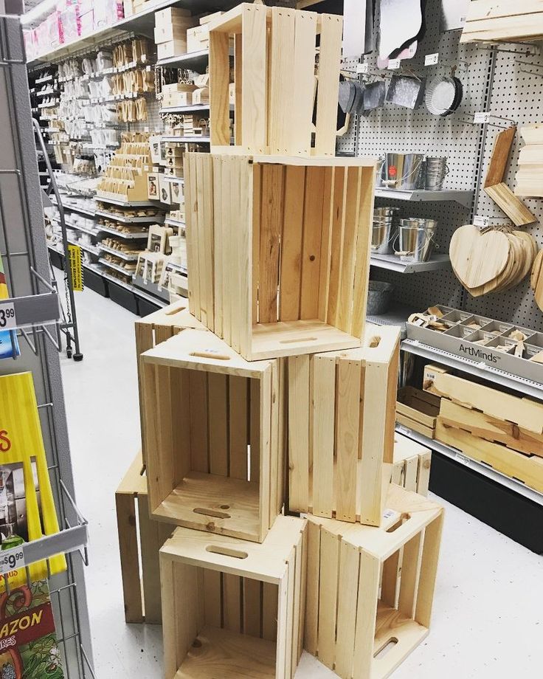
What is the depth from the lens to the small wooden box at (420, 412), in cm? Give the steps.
Edge pixels: (421, 389), (413, 430)
Real span across the view ~ 24.1 cm
Apparent span = sqrt((421 - 413)**2 + (430 - 389)**2) = 42 px
Focal length ~ 580 px
Distance from the camera = focal length * real span / apparent span = 580 * 24.1 / 42 = 332.8 cm
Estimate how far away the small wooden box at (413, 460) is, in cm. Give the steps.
Edge pixels: (395, 433), (426, 495)
Real span across the view ~ 28.4 cm
Apparent span = sqrt((426 - 395)**2 + (495 - 433)**2) = 69 px
Distance from the camera = focal length * real span / apparent span = 580 * 28.4 / 69 = 238.7 cm
